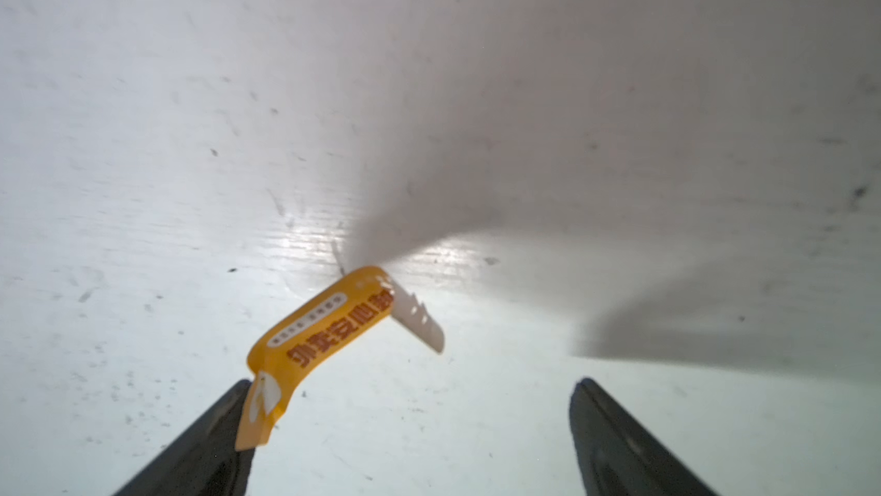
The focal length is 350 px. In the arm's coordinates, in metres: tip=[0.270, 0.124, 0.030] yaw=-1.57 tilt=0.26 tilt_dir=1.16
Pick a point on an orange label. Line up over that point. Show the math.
Orange label: pixel (343, 311)
Spot straight below the gripper: (433, 337)
Error right in the image ~ -0.021 m
Error up in the image ~ 0.020 m
Image right, in the arm's axes = (cos(yaw), sin(yaw)) = (cos(-1.57), sin(-1.57)) = (0.001, -1.000)
Image up, in the arm's axes = (-sin(yaw), cos(yaw)) = (1.000, 0.001)
Move = error right * image right + error up * image up = -0.021 * (0.001, -1.000) + 0.020 * (1.000, 0.001) = (0.020, 0.021) m
Target = tip + move = (0.270, 0.124) + (0.020, 0.021) = (0.290, 0.145) m
Distance to move = sqrt(0.020**2 + 0.021**2) = 0.029 m
Lined up before the move (within 0.02 m)? 0.029 >= 0.02, so no
